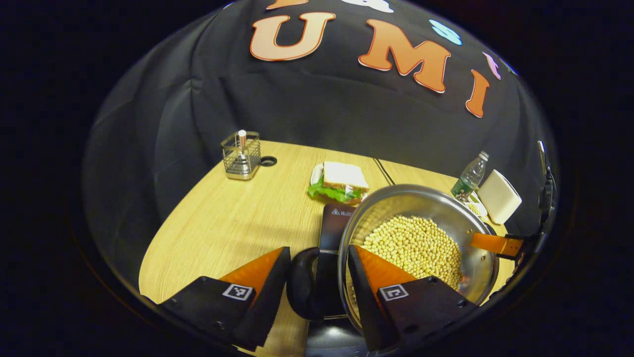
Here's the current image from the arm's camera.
[request] What distance is there between pixel x=231, y=218 and the black induction cooktop at x=333, y=223? I need it in mm. Use a full sentence.
[reply] The distance of pixel x=231, y=218 from the black induction cooktop at x=333, y=223 is about 188 millimetres.
[request] How far from pixel x=366, y=262 is pixel x=361, y=173? I need it in mm. Use a full sentence.
[reply] The segment joining pixel x=361, y=173 and pixel x=366, y=262 has a length of 320 millimetres.
[request] Compare the depth of pixel x=319, y=89 and the black induction cooktop at x=333, y=223; which is closer to the camera? Use a full sentence.
[reply] Comparing how far pixel x=319, y=89 and the black induction cooktop at x=333, y=223 are from the camera, the nearer is the black induction cooktop at x=333, y=223.
